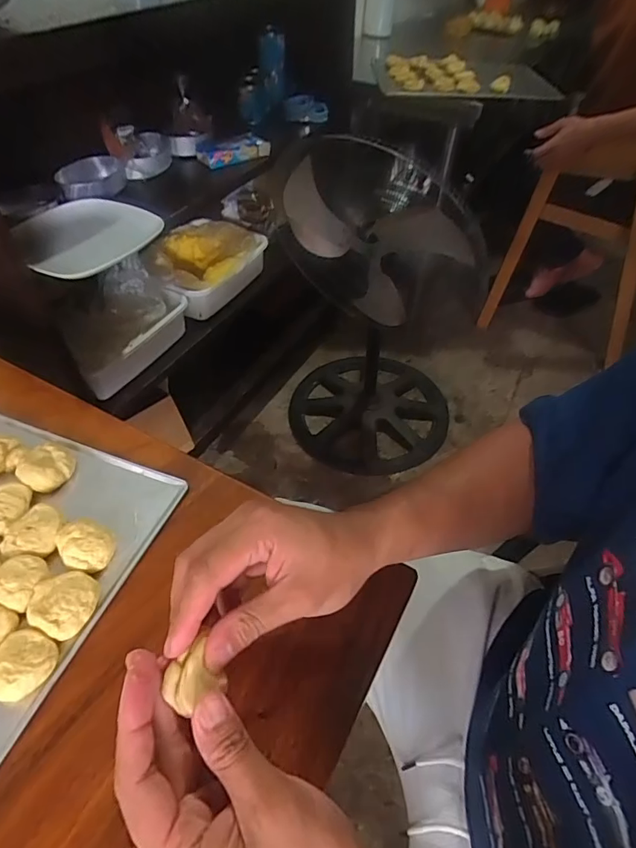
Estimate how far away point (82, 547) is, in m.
0.40
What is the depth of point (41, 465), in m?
0.46
